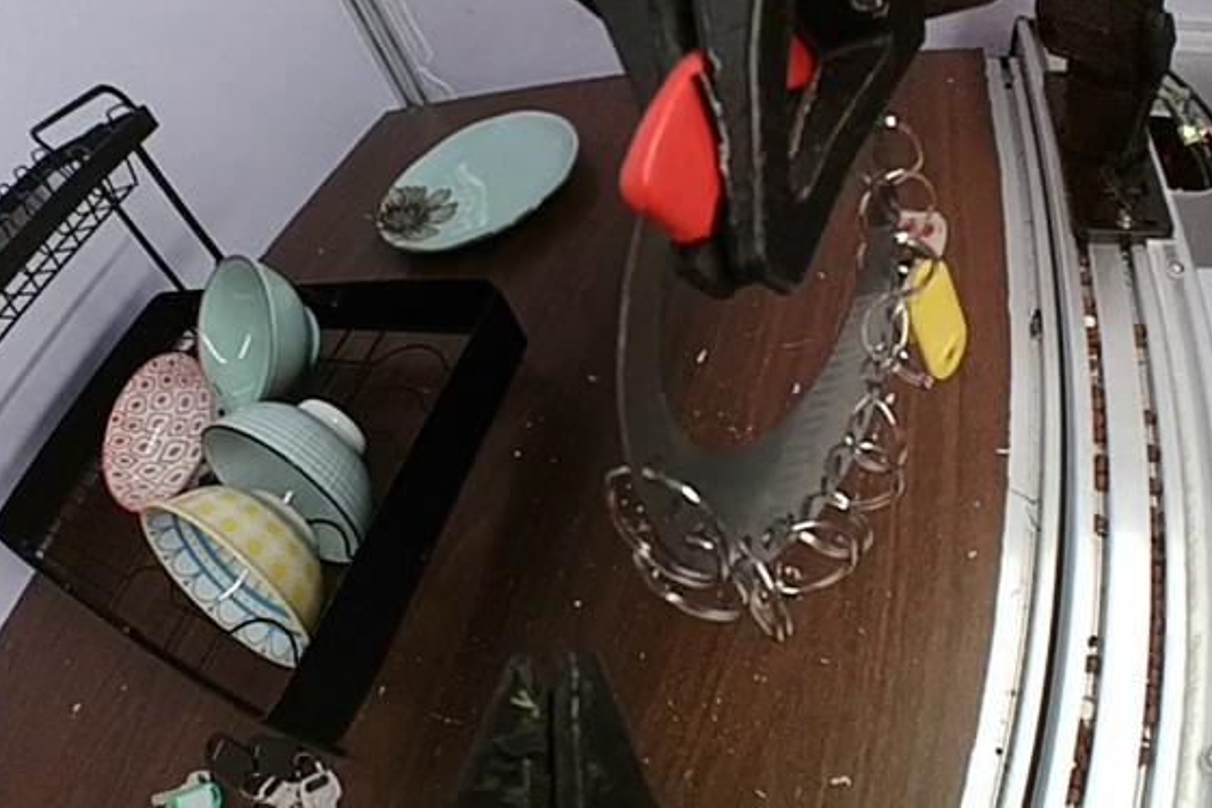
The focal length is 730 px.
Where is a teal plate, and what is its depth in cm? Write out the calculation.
Pixel: (495, 169)
Edge pixels: (381, 230), (575, 134)
Apparent size = √((575 - 381)² + (230 - 134)²) = 216 px
Actual size ≈ 19.3 cm
Distance = focal length × actual size / apparent size = 730 × 19.3 / 216 = 65.2 cm
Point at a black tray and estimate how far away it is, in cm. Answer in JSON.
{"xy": [420, 355], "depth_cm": 49.7}
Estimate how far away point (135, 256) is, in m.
0.626
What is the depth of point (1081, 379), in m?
0.311
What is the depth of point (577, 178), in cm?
61.6
